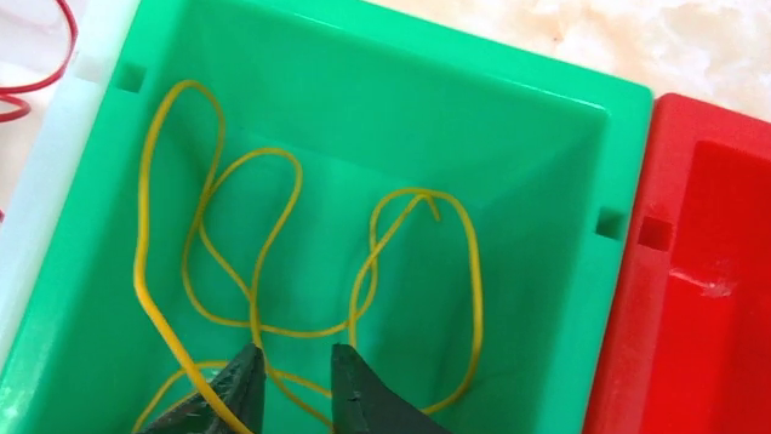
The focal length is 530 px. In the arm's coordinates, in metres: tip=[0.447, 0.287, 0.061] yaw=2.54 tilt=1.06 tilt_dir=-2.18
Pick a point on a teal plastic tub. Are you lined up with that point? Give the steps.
Teal plastic tub: pixel (404, 103)
Where the gripper would land if lowered vertically: (298, 357)
Gap right in the image ~ 0.028 m
Gap up in the image ~ 0.064 m
Image right, in the arm's axes = (cos(yaw), sin(yaw)) = (cos(2.54), sin(2.54)) = (-0.824, 0.566)
Image up, in the arm's axes = (-sin(yaw), cos(yaw)) = (-0.566, -0.824)
Move = gap right * image right + gap up * image up = 0.028 * (-0.824, 0.566) + 0.064 * (-0.566, -0.824) = (-0.059, -0.037) m
Goal = tip + move = (0.447, 0.287) + (-0.059, -0.037) = (0.388, 0.250) m
Distance to move = sqrt((-0.059)**2 + (-0.037)**2) = 0.070 m
Lined up (within 0.02 m)? 0.070 >= 0.02, so no
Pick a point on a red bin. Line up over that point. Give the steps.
Red bin: pixel (714, 352)
Where the gripper would land if lowered vertically: (298, 357)
Gap right in the image ~ 0.156 m
Gap up in the image ~ 0.003 m
Image right, in the arm's axes = (cos(yaw), sin(yaw)) = (cos(2.54), sin(2.54)) = (-0.824, 0.566)
Image up, in the arm's axes = (-sin(yaw), cos(yaw)) = (-0.566, -0.824)
Move = gap right * image right + gap up * image up = 0.156 * (-0.824, 0.566) + 0.003 * (-0.566, -0.824) = (-0.130, 0.086) m
Goal = tip + move = (0.447, 0.287) + (-0.130, 0.086) = (0.317, 0.373) m
Distance to move = sqrt((-0.130)**2 + 0.086**2) = 0.156 m
Lined up before moving (within 0.02 m)? 0.156 >= 0.02, so no
